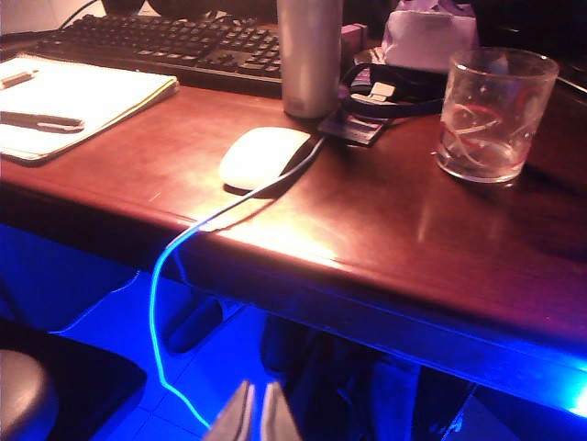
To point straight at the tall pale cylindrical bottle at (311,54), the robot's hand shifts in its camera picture up.
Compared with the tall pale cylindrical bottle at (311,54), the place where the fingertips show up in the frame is lower.
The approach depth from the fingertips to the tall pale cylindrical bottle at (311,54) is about 15.5 inches.
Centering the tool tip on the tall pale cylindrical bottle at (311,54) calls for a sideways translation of 0.6 inches right.
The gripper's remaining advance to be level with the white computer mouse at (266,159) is 11.2 inches.
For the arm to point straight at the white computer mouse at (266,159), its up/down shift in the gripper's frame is 2.0 inches down.
